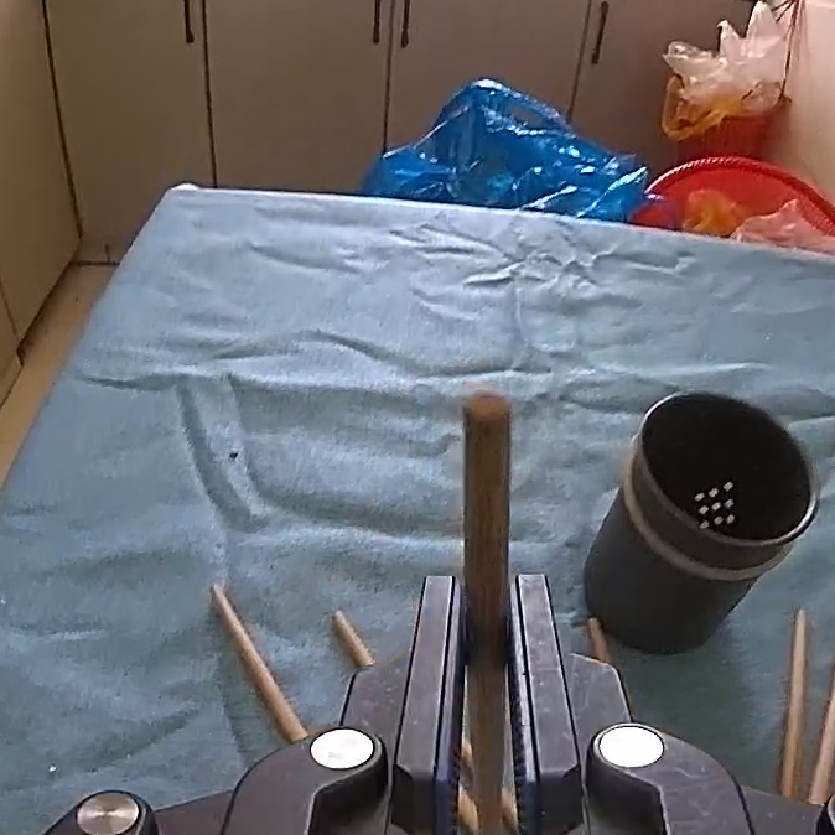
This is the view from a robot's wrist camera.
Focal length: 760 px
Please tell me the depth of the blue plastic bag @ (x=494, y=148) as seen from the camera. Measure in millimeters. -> 927 millimeters
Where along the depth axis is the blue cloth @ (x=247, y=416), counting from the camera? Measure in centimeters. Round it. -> 42 centimeters
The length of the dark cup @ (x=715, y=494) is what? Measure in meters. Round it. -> 0.12 meters
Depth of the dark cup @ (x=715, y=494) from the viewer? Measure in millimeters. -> 340 millimeters
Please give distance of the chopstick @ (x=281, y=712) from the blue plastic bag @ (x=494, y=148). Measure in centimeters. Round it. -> 78 centimeters
